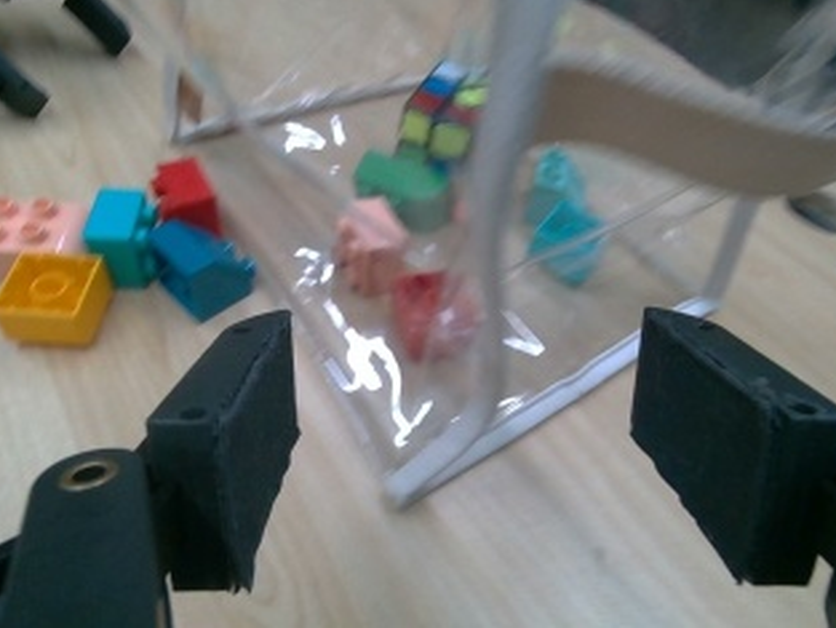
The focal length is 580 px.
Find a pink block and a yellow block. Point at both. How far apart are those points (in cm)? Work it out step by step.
Pink block: at (372, 247), depth ≈ 25.2 cm
Yellow block: at (57, 289), depth ≈ 23.4 cm
Difference in the image plane ≈ 12.8 cm
Depth difference = 25.2 - 23.4 = 1.8 cm
Straight-line distance = sqrt(difference in the image plane^2 + depth difference^2) = sqrt(12.8^2 + 1.8^2) = 12.9 cm
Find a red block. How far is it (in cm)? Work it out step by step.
Pixel: (182, 191)
Opposite edges: (158, 205), (214, 195)
Span in pixels = sqrt((214 - 158)^2 + (205 - 195)^2) = 57 px
Real span ≈ 2.4 cm
Depth = focal length * real span / span in pixels = 580 * 2.4 / 57 = 24.4 cm
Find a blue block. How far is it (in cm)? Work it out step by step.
Pixel: (206, 276)
Opposite edges: (160, 227), (234, 301)
Span in pixels = sqrt((234 - 160)^2 + (301 - 227)^2) = 105 px
Real span ≈ 4.3 cm
Depth = focal length * real span / span in pixels = 580 * 4.3 / 105 = 23.8 cm
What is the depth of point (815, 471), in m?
0.067
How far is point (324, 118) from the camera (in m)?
0.364
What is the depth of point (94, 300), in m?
0.234
